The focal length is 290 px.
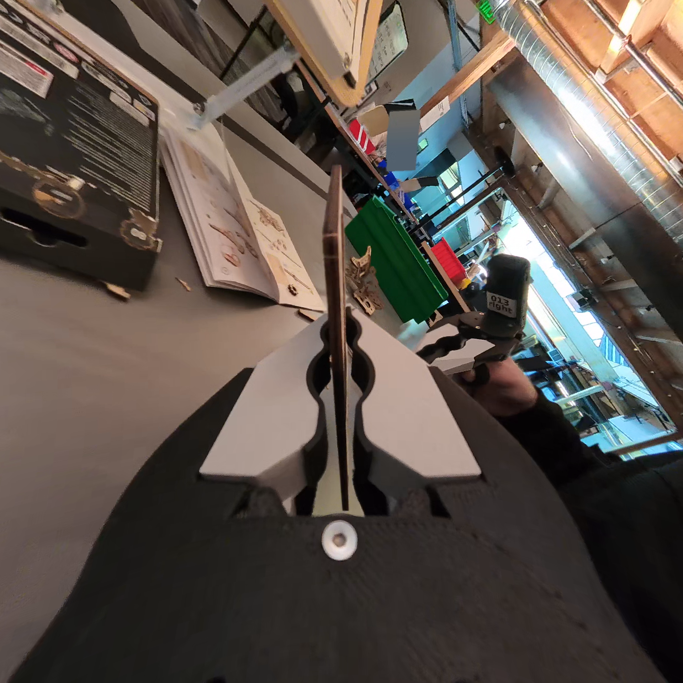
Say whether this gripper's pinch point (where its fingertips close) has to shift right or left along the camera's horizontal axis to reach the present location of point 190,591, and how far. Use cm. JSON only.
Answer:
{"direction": "left", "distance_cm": 2.3}

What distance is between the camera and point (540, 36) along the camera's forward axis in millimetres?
3071

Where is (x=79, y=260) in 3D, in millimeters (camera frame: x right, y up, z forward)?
(-138, 42, 151)

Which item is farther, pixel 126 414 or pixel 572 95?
pixel 572 95

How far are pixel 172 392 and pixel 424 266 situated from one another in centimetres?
76.1

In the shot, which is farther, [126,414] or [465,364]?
[465,364]

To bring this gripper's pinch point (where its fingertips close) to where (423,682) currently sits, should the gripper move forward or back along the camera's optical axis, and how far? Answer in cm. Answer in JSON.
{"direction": "back", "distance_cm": 11.6}

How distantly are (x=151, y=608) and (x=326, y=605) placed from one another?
2.6 cm

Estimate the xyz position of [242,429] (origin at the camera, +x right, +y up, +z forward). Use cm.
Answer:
(-2.5, -2.3, 7.4)

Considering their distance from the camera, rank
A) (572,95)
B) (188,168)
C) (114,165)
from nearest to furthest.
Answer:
(114,165) → (188,168) → (572,95)

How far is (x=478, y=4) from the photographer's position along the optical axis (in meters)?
3.93

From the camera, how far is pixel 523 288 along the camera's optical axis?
13.06 inches

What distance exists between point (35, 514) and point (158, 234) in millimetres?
185

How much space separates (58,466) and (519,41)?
16.791ft

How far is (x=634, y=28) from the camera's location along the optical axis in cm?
260.7

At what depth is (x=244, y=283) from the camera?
240 mm

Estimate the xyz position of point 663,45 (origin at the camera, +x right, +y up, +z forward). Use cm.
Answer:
(314.4, 289.3, 280.0)

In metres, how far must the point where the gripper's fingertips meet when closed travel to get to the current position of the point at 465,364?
0.21

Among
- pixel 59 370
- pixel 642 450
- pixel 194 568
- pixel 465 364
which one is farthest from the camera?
pixel 642 450

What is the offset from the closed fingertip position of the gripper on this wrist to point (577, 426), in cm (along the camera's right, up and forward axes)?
(402.8, -146.6, 474.6)

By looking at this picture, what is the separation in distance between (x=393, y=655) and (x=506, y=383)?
1.313 feet

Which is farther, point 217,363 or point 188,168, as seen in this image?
point 188,168

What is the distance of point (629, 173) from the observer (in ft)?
9.57

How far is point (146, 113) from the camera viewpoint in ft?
0.76

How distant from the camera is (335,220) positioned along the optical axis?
0.08 metres

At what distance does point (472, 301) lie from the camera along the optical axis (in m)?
1.95

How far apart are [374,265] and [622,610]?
600 millimetres
